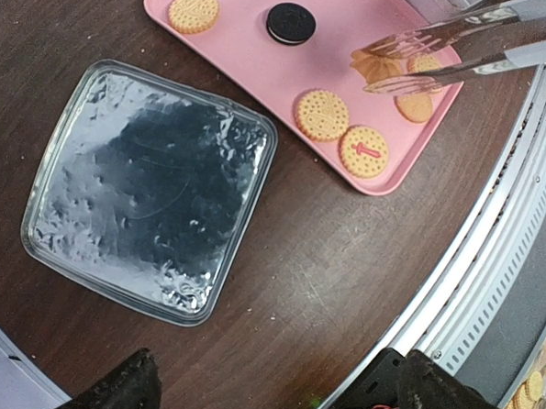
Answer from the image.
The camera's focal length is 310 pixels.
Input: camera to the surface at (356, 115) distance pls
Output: 272 mm.
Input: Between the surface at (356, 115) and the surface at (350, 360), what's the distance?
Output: 234 mm.
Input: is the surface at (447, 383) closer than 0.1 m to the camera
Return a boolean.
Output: True
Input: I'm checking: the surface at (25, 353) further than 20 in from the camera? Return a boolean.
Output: False
